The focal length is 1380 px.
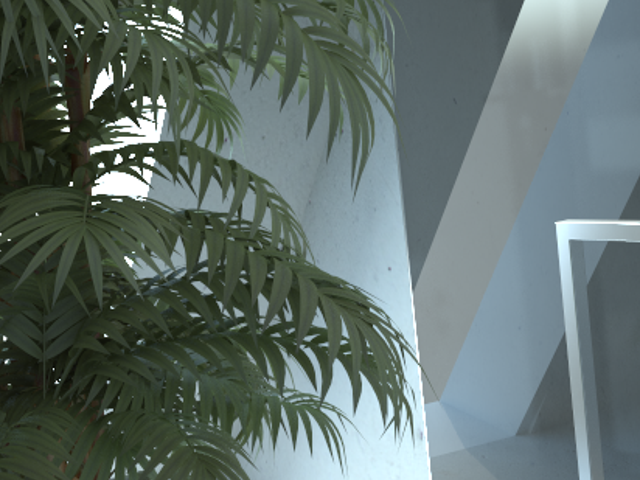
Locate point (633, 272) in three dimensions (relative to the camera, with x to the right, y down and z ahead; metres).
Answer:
(0.53, 0.06, 2.43)

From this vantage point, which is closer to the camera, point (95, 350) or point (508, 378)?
point (95, 350)

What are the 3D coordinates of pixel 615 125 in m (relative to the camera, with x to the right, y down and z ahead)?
(0.49, -0.19, 2.42)

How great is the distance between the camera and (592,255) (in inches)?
98.7

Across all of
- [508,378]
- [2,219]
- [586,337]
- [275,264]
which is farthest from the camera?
[508,378]

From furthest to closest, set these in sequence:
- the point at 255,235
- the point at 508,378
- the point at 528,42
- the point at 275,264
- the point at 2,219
the point at 508,378
the point at 528,42
the point at 255,235
the point at 275,264
the point at 2,219

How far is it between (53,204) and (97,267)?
0.09m

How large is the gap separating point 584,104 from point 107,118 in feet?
4.04

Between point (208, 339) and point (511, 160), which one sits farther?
point (511, 160)

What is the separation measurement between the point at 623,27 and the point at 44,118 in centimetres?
114

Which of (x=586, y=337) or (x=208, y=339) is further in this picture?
(x=586, y=337)

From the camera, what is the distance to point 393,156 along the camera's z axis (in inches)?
116

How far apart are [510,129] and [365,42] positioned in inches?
39.6

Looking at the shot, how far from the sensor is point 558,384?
262cm

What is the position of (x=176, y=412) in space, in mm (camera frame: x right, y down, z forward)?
(-158, 191, 1516)

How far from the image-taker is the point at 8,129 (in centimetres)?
153

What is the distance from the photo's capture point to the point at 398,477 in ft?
10.1

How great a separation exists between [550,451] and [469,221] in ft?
1.53

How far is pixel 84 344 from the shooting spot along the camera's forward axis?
139 cm

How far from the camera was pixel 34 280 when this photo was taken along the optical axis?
1.40m

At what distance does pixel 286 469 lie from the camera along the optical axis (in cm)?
349

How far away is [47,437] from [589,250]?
1420mm

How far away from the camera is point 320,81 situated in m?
1.23
